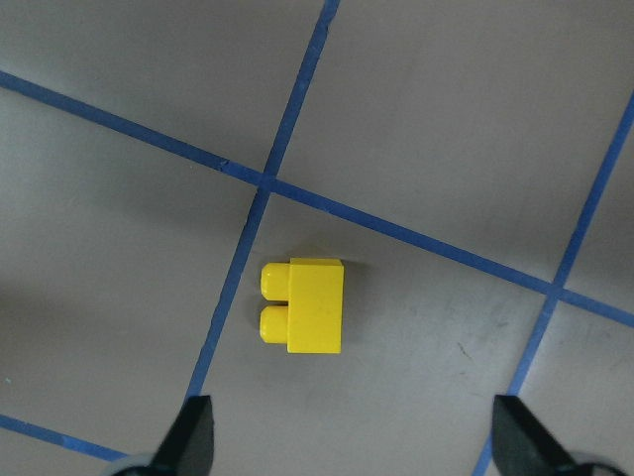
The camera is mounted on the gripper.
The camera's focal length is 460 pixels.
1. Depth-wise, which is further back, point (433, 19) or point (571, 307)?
point (571, 307)
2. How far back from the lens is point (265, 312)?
approximately 345 mm
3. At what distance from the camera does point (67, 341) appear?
approximately 348 mm
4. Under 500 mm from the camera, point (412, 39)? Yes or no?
yes
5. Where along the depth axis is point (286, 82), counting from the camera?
approximately 323 mm
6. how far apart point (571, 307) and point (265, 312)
approximately 247 mm
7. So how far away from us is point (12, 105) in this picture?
approximately 310 mm
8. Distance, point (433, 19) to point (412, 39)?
approximately 20 mm
